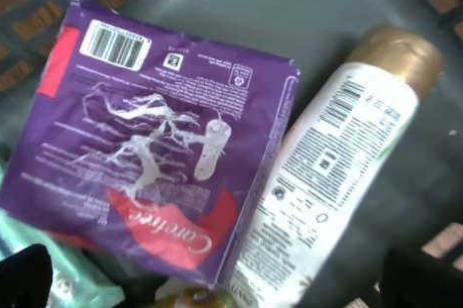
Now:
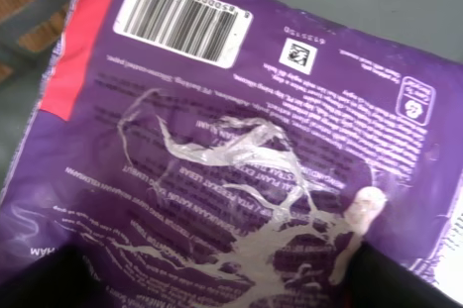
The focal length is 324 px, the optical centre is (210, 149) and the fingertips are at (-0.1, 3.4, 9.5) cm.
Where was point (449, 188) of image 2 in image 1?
[268, 120]
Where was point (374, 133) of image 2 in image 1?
[215, 95]
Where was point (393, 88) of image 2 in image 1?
[227, 71]
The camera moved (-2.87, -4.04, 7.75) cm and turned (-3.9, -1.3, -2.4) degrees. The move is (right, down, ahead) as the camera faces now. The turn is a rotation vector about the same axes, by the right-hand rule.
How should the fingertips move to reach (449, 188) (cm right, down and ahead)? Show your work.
In image 1: (268, 120)
Lens distortion: small
Without the rotation = (268, 120) rotated by (3.9, 1.3, 2.4) degrees = (278, 100)
Parallax in x = 278 - 449 = -171 px
Pixels from centre = 278 - 210 = 68 px
Depth = (focal length * move right - pixels from centre * move ahead) / parallax = (324 * (-2.87) - 68 * 7.75) / (-171) = (-929.88 - 527) / (-171) = -1456.88 / (-171) = 8.5 cm
Right of the camera = (x - centre x) * depth / focal length = (449 - 210) * 8.5 / 324 = 6.3 cm
Down from the camera = (y - centre y) * depth / focal length = (188 - 149) * 8.5 / 324 = 1.0 cm
From the fingertips = (right, down, depth) - fingertips = (6.3, 1.0, 8.5) - (-0.1, 3.4, 9.5) = (6.4, -2.4, -1.0) cm
Between the fingers? no
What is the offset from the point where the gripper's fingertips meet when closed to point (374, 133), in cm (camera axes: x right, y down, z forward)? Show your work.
In image 1: (215, 95)
Lens distortion: small
Without the rotation = (215, 95) rotated by (3.9, 1.3, 2.4) degrees = (225, 72)
Parallax in x = 225 - 374 = -149 px
Pixels from centre = 225 - 210 = 15 px
Depth = (focal length * move right - pixels from centre * move ahead) / parallax = (324 * (-2.87) - 15 * 7.75) / (-149) = (-929.88 - 116.25) / (-149) = -1046.13 / (-149) = 7.0 cm
Right of the camera = (x - centre x) * depth / focal length = (374 - 210) * 7.0 / 324 = 3.5 cm
Down from the camera = (y - centre y) * depth / focal length = (133 - 149) * 7.0 / 324 = -0.3 cm
From the fingertips = (right, down, depth) - fingertips = (3.5, -0.3, 7.0) - (-0.1, 3.4, 9.5) = (3.6, -3.7, -2.5) cm
Between the fingers? no
